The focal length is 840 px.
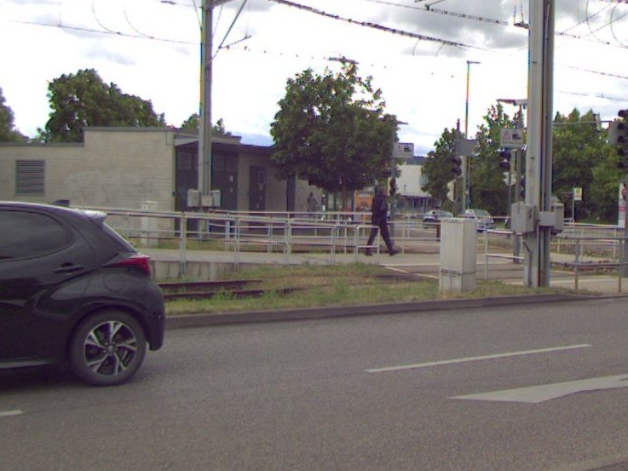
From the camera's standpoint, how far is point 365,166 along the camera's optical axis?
36.8 meters

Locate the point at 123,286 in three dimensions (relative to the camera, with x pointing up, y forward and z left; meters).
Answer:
(-0.42, 7.33, 1.62)

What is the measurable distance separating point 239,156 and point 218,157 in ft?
6.62

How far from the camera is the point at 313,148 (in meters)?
35.8

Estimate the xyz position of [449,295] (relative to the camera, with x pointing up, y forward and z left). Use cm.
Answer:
(-86, 1250, -203)

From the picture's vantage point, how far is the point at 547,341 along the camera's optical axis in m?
9.07

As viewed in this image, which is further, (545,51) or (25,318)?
(545,51)

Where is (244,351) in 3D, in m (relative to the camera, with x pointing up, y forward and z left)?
(-1.09, 8.34, 0.67)

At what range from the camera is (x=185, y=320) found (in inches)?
291

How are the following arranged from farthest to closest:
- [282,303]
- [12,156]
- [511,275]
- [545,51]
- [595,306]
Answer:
1. [12,156]
2. [511,275]
3. [545,51]
4. [595,306]
5. [282,303]

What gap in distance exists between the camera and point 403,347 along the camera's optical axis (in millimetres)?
8660

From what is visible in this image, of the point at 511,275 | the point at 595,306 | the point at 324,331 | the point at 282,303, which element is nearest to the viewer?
the point at 324,331

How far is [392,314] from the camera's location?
11.1m

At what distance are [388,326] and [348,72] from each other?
28.1m

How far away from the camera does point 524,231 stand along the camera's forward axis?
14.8m

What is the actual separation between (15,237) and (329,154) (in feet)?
91.5

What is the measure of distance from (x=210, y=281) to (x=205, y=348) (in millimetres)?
8021

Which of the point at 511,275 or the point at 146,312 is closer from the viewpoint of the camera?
the point at 146,312

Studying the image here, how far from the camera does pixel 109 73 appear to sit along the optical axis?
183ft

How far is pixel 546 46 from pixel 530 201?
2.67 m

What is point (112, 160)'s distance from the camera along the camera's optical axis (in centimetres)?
3158

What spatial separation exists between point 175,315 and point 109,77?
50730mm
